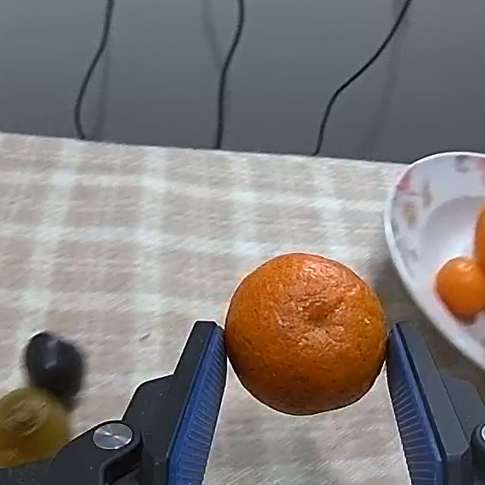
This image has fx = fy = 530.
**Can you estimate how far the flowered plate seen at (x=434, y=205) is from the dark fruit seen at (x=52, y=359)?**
Best guess: 20.8 cm.

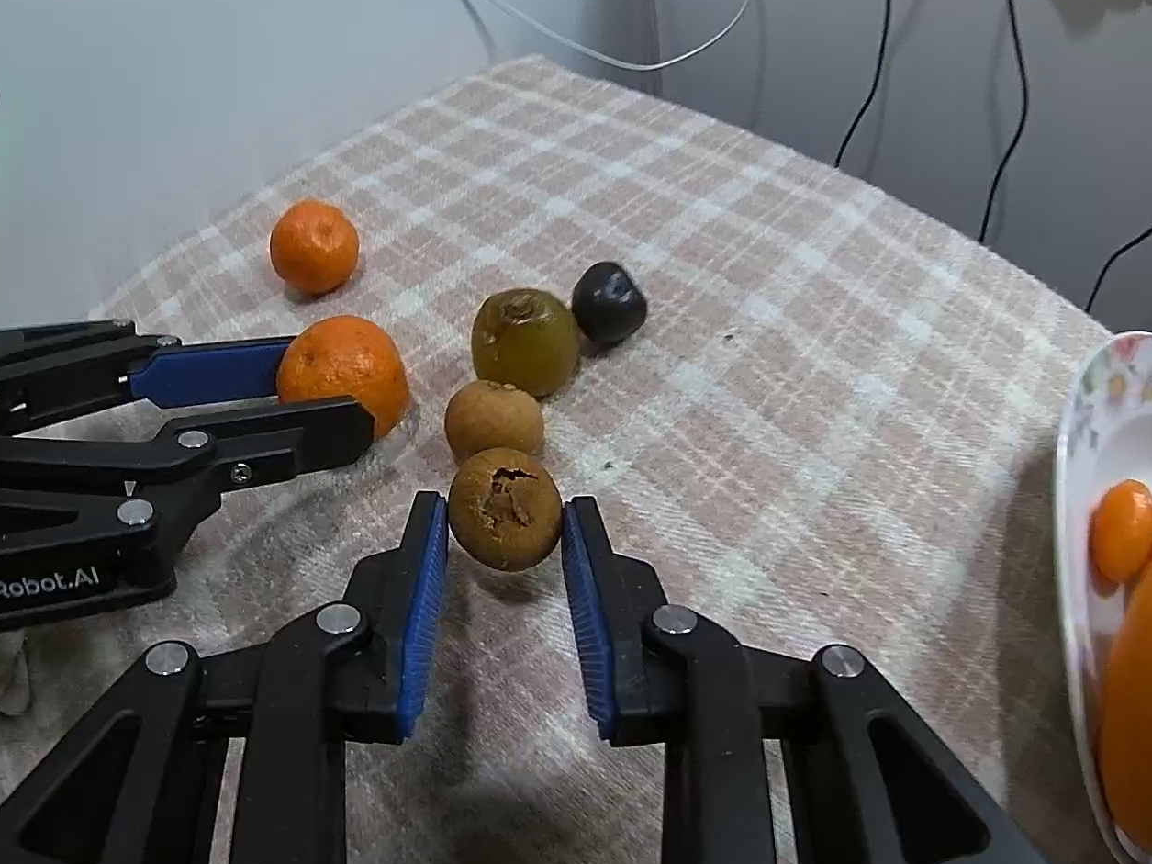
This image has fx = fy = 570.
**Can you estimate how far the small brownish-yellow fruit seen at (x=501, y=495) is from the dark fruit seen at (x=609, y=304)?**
Best guess: 7.6 cm.

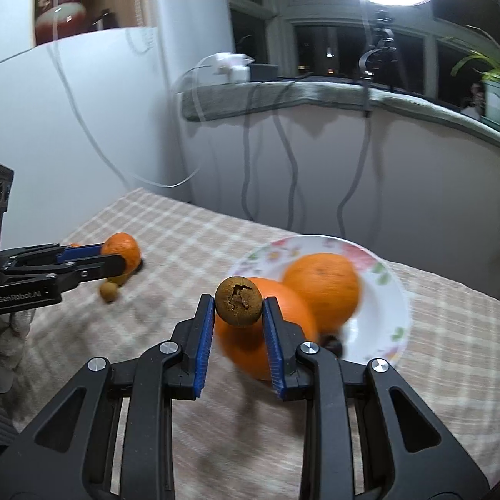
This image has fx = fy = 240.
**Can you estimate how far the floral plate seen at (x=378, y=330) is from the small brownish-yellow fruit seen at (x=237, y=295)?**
Best guess: 14.9 cm.

